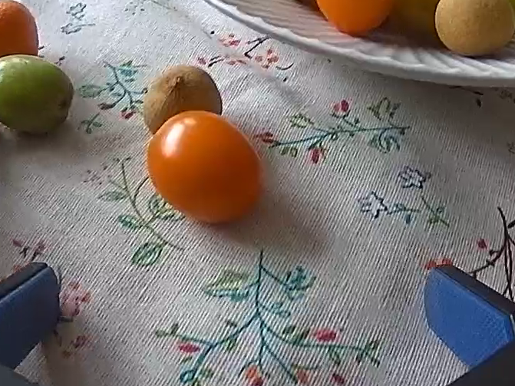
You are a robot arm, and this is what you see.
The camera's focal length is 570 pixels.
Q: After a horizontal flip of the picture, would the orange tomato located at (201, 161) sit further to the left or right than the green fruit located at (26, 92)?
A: left
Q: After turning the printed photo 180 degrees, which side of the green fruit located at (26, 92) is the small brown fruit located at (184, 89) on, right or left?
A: left
